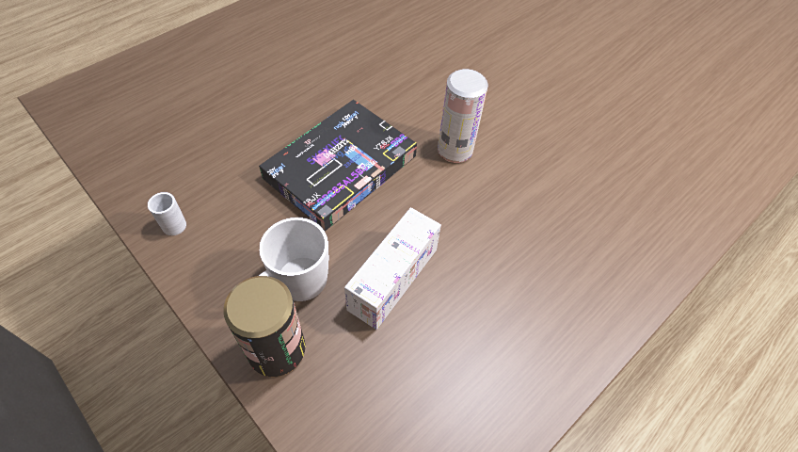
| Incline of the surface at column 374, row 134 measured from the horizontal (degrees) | 0 |
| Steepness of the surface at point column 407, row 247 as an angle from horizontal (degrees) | 0 |
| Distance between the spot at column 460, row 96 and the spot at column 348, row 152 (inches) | 6.9 |
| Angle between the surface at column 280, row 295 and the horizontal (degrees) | 1 |
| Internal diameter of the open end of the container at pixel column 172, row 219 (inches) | 1.1 |
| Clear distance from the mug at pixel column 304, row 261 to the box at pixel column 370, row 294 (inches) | 1.4 |
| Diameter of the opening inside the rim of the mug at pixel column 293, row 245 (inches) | 2.8 |
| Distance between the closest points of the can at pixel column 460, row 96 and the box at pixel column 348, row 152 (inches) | 1.3 |
